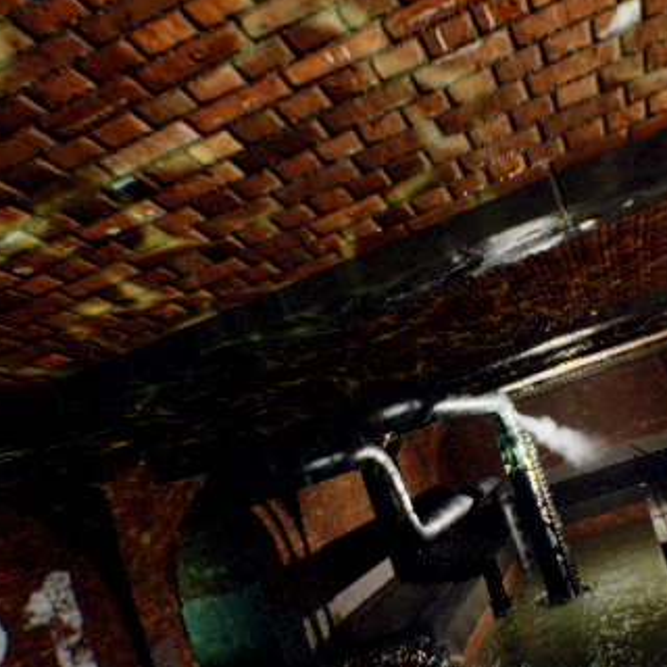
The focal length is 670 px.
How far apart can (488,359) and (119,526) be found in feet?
17.0

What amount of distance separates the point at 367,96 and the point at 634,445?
2590 cm

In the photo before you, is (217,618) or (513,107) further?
(217,618)

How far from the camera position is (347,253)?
2.92 metres

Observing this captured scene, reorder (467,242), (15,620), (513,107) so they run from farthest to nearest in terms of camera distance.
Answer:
1. (15,620)
2. (467,242)
3. (513,107)

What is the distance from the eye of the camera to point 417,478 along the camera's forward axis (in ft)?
72.6

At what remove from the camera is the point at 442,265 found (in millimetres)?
2930

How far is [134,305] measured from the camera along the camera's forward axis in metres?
3.01

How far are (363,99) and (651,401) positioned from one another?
25.8 m

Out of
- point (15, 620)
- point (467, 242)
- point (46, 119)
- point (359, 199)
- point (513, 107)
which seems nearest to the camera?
point (46, 119)

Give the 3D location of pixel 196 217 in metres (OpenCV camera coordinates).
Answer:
(-0.44, -0.39, 2.55)

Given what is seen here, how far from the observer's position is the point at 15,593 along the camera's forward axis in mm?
8255

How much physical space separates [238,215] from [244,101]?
1.82 ft

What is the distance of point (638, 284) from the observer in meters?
6.69

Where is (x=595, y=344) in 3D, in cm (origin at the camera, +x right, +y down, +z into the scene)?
(486, 20, 1171)

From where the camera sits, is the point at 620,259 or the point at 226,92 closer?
the point at 226,92

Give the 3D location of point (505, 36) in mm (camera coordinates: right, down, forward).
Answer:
(516, -854, 1993)

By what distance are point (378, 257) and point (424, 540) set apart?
11216 millimetres

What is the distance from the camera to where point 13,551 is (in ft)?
27.8

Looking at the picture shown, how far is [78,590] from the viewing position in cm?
895

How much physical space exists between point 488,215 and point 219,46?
4.13 ft

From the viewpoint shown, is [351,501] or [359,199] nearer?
[359,199]

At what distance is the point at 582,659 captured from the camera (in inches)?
618
